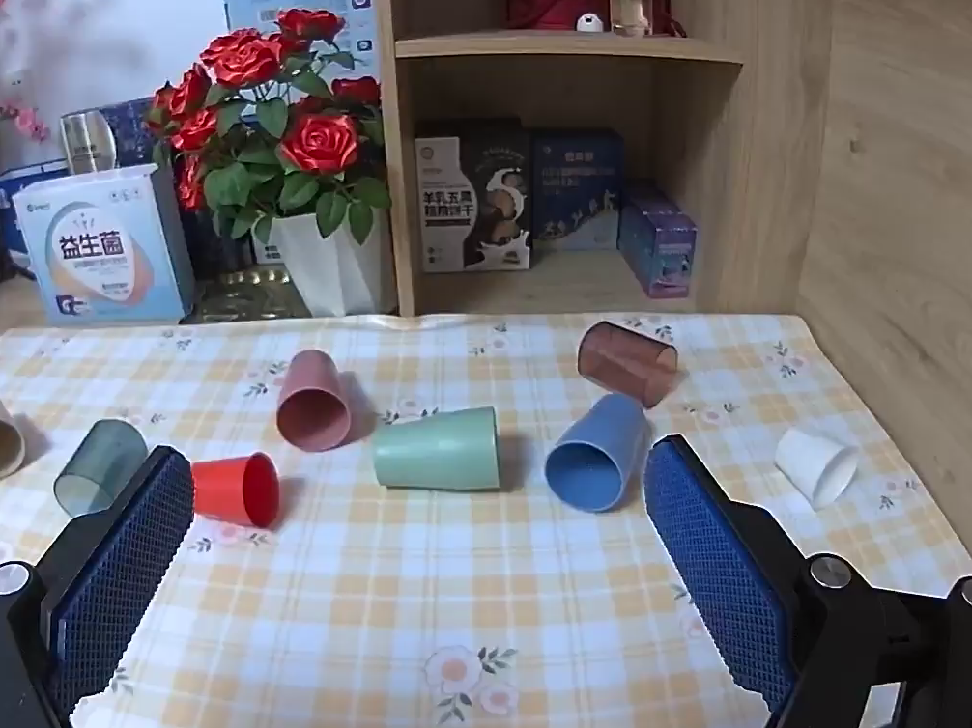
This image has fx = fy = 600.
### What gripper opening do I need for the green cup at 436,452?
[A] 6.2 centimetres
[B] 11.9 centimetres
[A]

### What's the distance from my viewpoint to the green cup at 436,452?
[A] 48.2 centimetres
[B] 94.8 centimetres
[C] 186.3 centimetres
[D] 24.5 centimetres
[A]

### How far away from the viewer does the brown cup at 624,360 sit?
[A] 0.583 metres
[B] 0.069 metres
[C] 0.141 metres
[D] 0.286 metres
[A]

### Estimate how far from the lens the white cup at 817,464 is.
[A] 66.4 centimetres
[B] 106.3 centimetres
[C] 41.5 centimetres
[C]

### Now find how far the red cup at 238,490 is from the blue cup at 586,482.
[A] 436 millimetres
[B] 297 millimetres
[B]

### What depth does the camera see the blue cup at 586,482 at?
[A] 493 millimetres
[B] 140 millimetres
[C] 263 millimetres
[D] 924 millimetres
[A]

